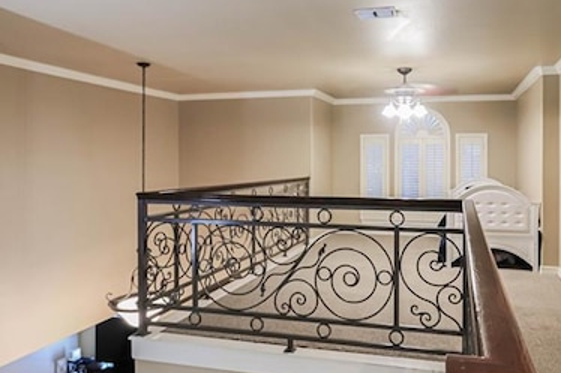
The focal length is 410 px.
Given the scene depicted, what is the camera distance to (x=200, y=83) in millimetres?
6481

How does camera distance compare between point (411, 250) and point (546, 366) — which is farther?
point (411, 250)

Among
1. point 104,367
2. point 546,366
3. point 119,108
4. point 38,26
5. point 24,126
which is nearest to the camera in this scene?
point 546,366

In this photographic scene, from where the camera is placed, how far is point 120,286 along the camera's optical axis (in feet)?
22.0

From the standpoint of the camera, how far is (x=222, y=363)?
2.92 meters

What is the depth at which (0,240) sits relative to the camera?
17.1 ft

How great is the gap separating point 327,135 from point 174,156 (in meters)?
2.70

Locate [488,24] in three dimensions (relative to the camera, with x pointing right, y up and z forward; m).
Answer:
(1.76, 1.38, 3.19)

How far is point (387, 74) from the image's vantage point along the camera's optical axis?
529 cm

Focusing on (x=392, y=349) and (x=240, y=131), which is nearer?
(x=392, y=349)

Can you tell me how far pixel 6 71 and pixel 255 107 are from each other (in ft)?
10.6

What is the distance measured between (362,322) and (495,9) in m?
2.50

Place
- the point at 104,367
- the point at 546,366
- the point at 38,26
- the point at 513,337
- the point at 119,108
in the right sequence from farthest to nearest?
the point at 104,367
the point at 119,108
the point at 38,26
the point at 546,366
the point at 513,337

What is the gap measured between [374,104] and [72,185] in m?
4.84

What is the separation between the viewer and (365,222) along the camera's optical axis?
733cm

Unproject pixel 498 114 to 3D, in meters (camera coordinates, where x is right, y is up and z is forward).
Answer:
(3.85, 1.27, 6.66)

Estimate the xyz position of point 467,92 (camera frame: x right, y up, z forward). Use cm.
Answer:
(321, 162, 655)

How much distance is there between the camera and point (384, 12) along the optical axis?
3055 millimetres

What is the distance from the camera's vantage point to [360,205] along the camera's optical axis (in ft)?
8.49

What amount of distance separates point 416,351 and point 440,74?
398cm

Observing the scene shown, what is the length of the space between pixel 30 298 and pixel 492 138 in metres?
7.00

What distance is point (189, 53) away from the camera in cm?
469

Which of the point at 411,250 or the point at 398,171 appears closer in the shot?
the point at 411,250
